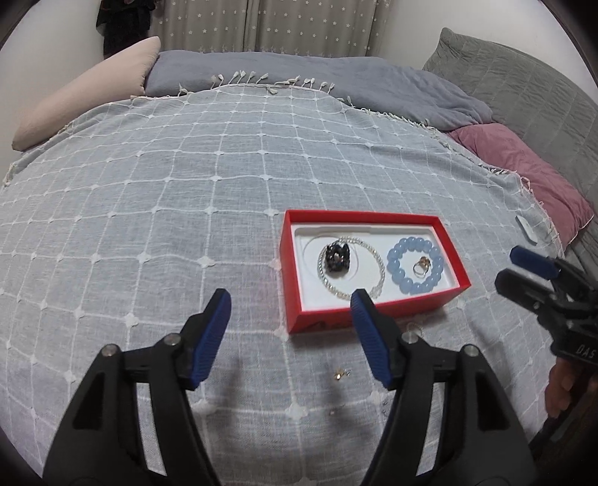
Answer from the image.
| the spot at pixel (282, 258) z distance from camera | 21.5 cm. |
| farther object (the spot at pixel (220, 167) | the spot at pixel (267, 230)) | The spot at pixel (220, 167). |
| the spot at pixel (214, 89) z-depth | 54.4 cm. |
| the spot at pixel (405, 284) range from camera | 18.3 cm. |
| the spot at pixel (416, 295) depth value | 17.8 cm. |
